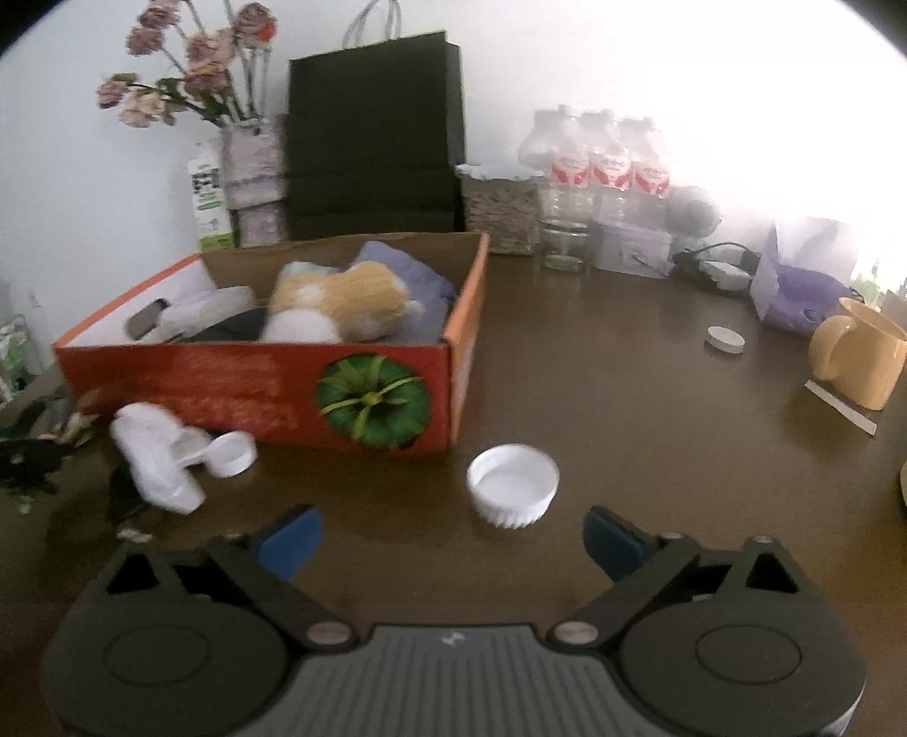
width of the white lid? Report lengths in mm.
It's about 42 mm across.
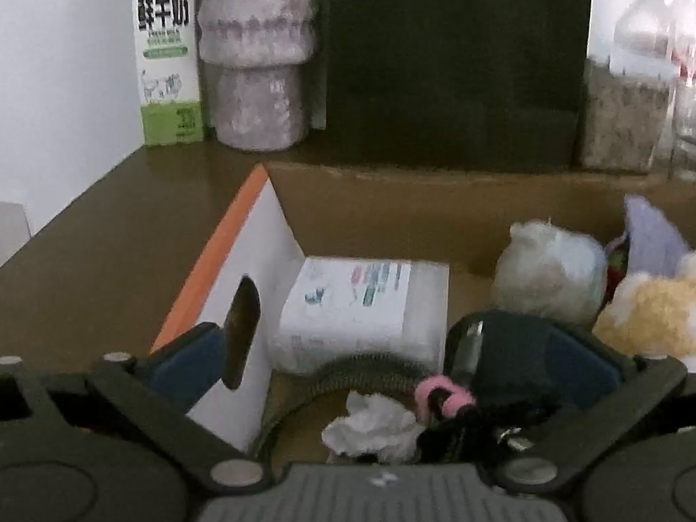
width of the white pack? Report lengths in mm.
It's about 76 mm across.
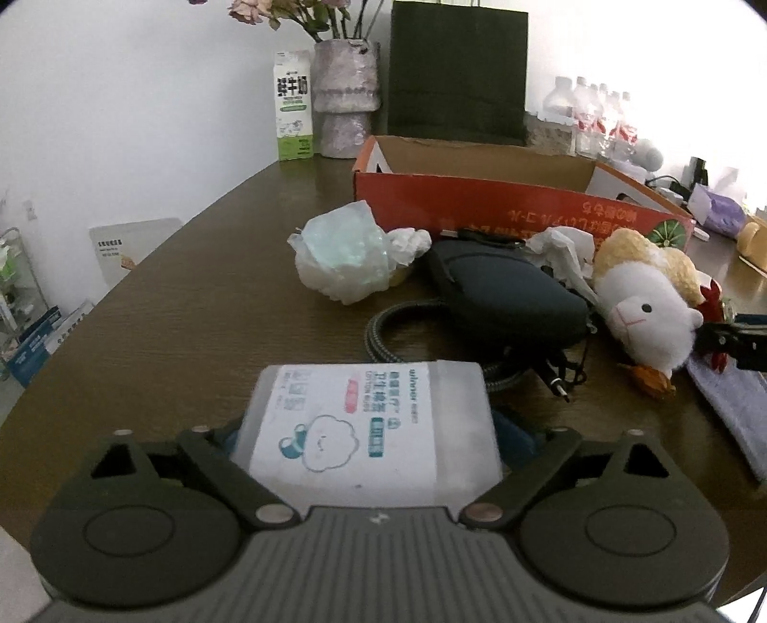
width of the crumpled plastic bag? Report lengths in mm.
It's about 59 mm across.
